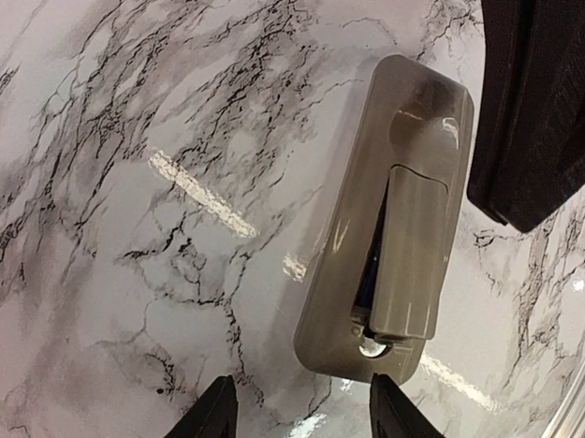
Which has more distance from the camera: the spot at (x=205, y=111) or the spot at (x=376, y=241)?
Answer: It would be the spot at (x=205, y=111).
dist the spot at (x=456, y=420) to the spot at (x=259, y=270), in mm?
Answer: Straight line: 121 mm.
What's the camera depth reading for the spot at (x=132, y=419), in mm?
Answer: About 106 mm from the camera.
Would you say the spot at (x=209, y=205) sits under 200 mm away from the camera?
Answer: Yes.
